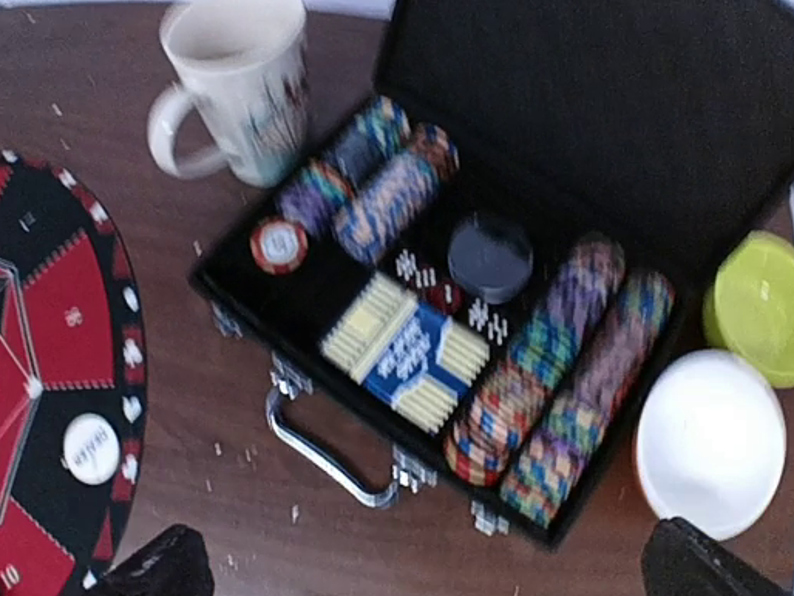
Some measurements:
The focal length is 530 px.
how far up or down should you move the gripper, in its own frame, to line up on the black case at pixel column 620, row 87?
The gripper should go 0.080 meters up.
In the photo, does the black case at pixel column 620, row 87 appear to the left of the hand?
no
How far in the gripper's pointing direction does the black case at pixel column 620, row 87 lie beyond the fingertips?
0.267 meters along the approach axis.
